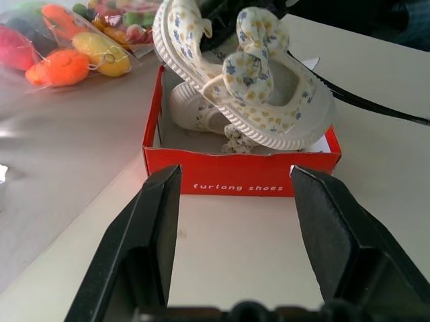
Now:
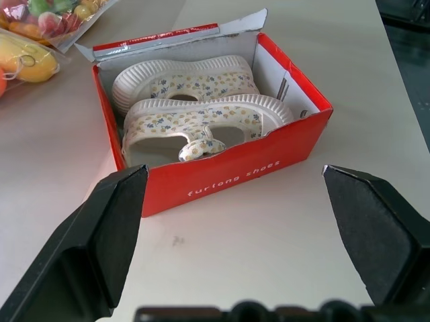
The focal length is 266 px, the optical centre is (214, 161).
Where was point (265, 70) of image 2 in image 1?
hidden
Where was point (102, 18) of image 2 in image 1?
hidden
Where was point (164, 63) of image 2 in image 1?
hidden
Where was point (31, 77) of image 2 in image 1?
[107, 71]
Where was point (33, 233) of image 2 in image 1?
[69, 190]
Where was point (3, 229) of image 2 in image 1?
[49, 180]
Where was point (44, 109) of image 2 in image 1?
[108, 98]
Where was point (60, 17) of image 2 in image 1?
[144, 30]
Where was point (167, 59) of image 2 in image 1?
hidden
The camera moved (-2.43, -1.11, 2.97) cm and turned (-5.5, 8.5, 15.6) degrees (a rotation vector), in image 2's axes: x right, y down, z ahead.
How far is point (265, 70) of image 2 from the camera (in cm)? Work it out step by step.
Match in image 1: hidden, so can't triangulate
Depth by eye ≈ 29.9 cm
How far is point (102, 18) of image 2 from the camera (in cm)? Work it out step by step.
Match in image 1: hidden, so can't triangulate
Depth by eye ≈ 42.8 cm
